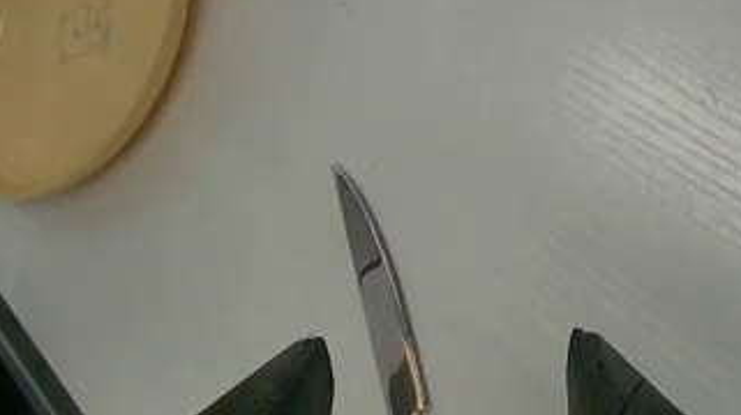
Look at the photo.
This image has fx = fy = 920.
State the lateral offset of the plate at (x=68, y=5) with respect to the gripper tips. (Unit: centimetres) No need to be exact. Write numbers in words. Left twenty-two centimetres
After going 5 centimetres forward, am I still short of the utensil at (x=395, y=356)? Reply YES or NO. YES
How far ahead, along the approach direction, is the plate at (x=68, y=5) from the gripper fingers, in centimetres? No need to be exact. Write numbers in words. Thirty-four centimetres
